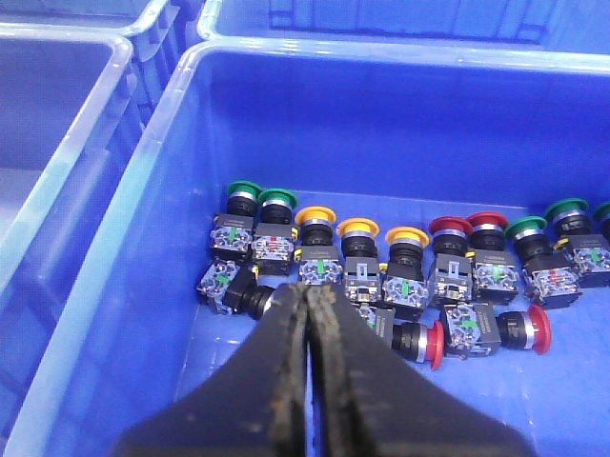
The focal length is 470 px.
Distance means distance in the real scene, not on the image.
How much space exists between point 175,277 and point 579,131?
345 mm

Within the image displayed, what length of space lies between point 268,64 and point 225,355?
9.13 inches

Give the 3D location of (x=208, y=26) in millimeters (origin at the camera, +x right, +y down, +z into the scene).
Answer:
(-81, -151, 392)

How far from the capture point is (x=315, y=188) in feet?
1.548

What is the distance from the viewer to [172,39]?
1.491 feet

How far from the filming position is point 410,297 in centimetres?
37.8

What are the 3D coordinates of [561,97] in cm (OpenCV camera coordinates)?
(20.1, -8.6, 37.0)

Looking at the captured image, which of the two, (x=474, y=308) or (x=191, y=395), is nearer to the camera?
(x=191, y=395)

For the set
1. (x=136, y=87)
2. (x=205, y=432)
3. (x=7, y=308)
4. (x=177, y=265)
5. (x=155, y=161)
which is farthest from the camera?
(x=136, y=87)

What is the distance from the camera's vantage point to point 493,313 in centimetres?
36.9

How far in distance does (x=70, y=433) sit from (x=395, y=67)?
311 mm

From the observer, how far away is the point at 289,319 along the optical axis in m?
0.097

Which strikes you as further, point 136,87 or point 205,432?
point 136,87

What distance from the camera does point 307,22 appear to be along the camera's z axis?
0.681m

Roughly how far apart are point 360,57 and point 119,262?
0.231 m

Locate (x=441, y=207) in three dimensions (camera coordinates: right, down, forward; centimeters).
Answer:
(13.6, 0.0, 46.8)

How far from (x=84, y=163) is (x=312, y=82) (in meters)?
0.181

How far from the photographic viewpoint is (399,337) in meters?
0.357

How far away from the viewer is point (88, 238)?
298mm

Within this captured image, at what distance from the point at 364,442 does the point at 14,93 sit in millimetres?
452

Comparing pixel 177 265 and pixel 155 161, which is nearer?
pixel 155 161

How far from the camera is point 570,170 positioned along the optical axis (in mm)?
426

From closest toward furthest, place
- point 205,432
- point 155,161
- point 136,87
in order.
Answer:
point 205,432
point 155,161
point 136,87
